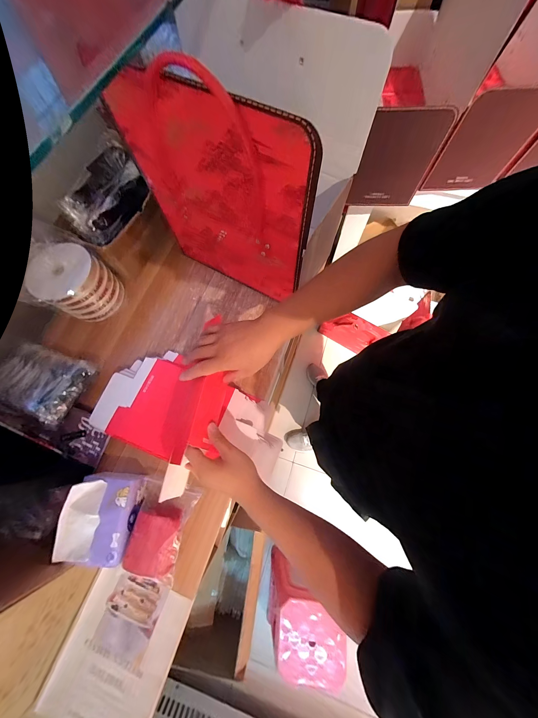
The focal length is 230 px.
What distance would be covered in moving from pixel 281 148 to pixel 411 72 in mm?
744

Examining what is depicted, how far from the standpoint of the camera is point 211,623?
857mm

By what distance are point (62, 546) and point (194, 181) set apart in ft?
2.155

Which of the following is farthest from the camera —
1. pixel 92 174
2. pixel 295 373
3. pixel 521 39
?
pixel 295 373

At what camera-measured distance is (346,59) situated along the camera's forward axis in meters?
0.319

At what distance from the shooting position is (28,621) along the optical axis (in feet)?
1.156

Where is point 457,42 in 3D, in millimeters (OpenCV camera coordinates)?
(589, -988, 730)

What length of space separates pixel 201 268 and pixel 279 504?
1.864 ft

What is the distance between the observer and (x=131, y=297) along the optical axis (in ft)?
1.986

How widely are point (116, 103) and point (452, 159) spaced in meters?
0.776

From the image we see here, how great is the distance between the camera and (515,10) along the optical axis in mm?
692

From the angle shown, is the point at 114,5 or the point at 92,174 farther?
the point at 92,174

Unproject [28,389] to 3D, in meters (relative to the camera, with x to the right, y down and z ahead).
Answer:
(-0.495, 0.062, 0.481)

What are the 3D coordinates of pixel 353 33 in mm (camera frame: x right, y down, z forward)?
(107, -410, 295)

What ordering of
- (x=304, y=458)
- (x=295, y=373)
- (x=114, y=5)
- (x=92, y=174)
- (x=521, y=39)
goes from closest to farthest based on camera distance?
(x=114, y=5), (x=92, y=174), (x=521, y=39), (x=304, y=458), (x=295, y=373)

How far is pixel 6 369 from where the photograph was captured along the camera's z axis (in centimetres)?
50.0

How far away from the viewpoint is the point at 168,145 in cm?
35.3

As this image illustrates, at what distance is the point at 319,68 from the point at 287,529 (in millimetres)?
641

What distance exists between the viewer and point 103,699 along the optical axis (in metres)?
0.430

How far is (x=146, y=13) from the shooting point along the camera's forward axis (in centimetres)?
34.2

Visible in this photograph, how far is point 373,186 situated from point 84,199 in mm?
704

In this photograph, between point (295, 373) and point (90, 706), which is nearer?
point (90, 706)
